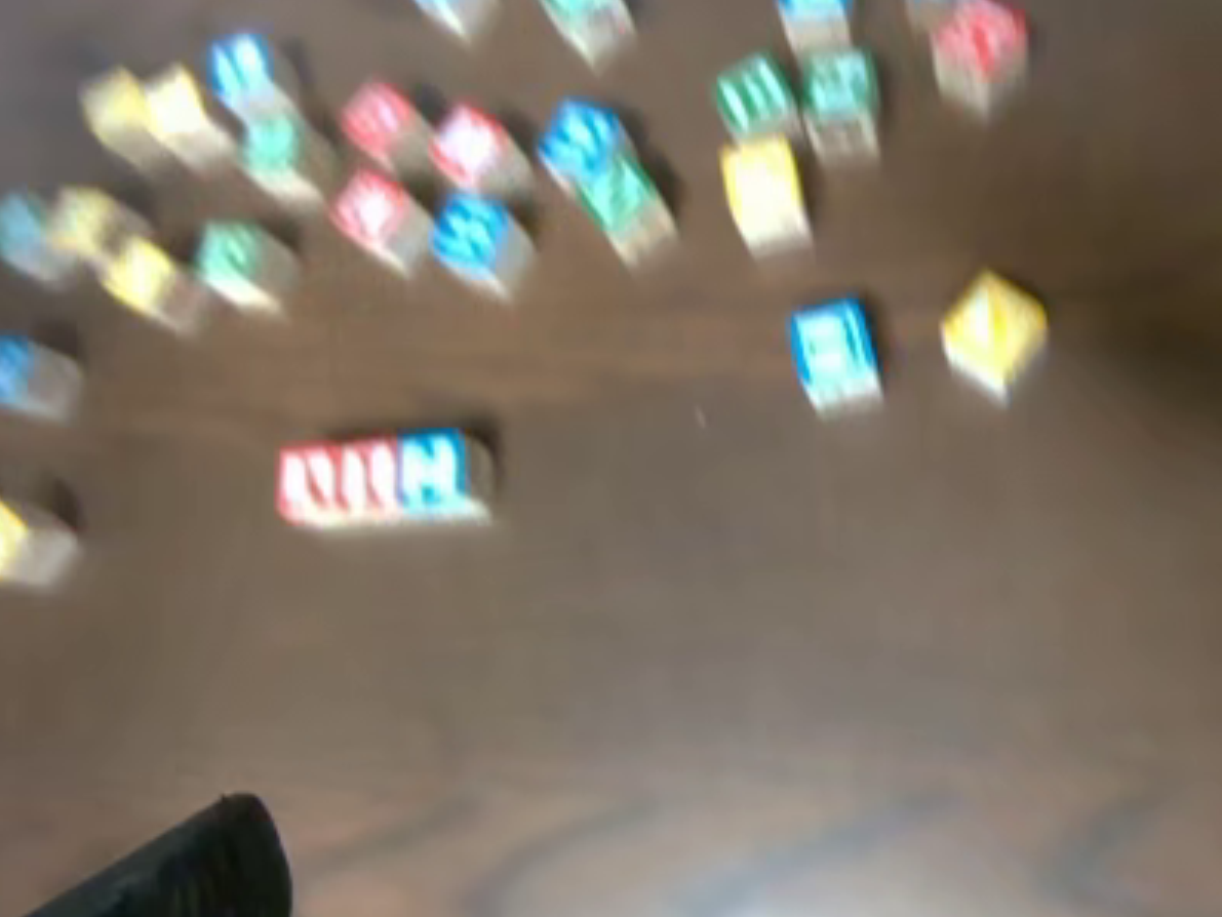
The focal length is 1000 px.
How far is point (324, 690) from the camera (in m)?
0.45
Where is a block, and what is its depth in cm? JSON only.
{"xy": [995, 321], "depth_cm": 39.1}
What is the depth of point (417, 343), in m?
0.48
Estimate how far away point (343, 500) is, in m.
0.44
